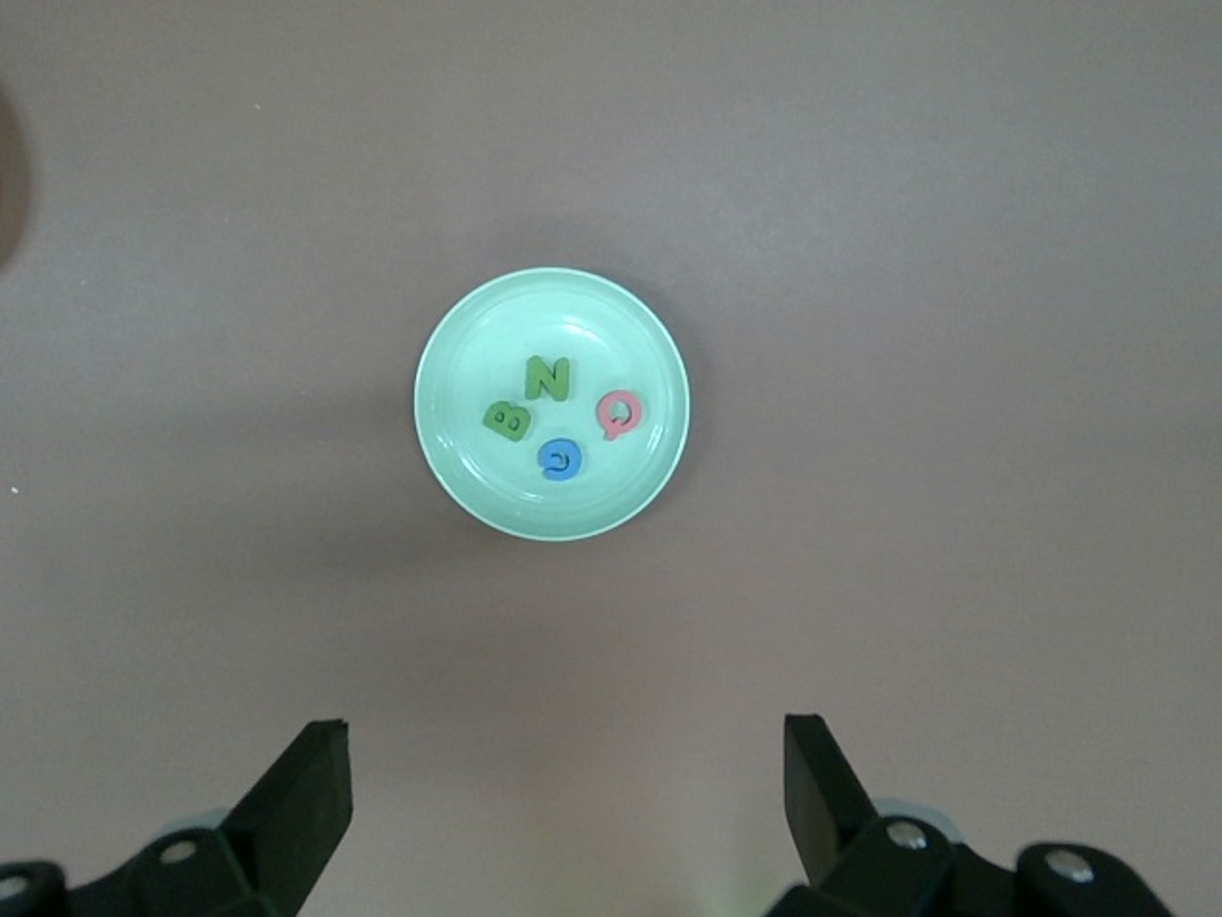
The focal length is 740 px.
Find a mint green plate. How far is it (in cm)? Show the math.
Pixel: (499, 459)
Edges: (415, 404), (688, 404)
Size in the image = 688 - 415 = 273 px
Physical size ≈ 19.6 cm
Depth = focal length × physical size / size in the image = 740 × 19.6 / 273 = 53.1 cm
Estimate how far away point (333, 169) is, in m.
0.520
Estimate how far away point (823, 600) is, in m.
0.588
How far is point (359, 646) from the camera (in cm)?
60.0
